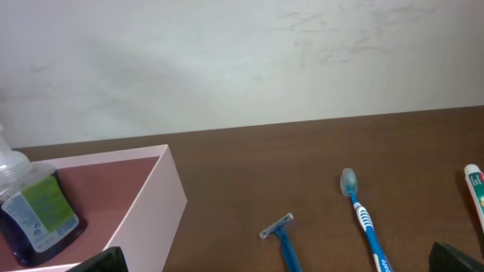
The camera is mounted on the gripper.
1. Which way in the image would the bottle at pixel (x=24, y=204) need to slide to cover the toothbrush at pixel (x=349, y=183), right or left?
Right.
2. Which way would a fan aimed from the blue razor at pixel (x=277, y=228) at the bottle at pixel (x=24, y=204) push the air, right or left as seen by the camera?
Left.
